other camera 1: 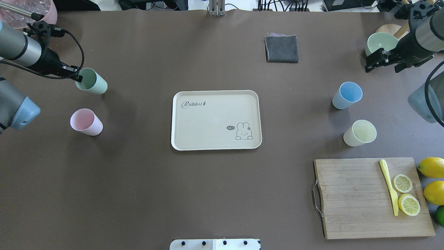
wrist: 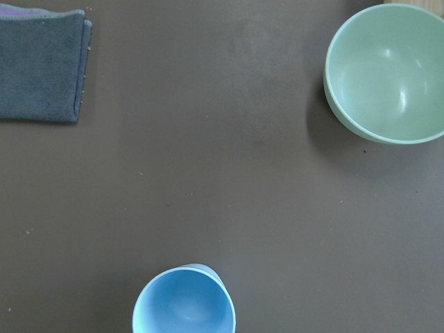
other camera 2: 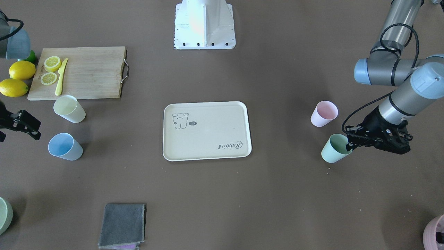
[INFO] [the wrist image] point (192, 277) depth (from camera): 31.9 centimetres
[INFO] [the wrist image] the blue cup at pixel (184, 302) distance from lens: 31.7 centimetres
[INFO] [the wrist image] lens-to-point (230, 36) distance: 35.7 centimetres
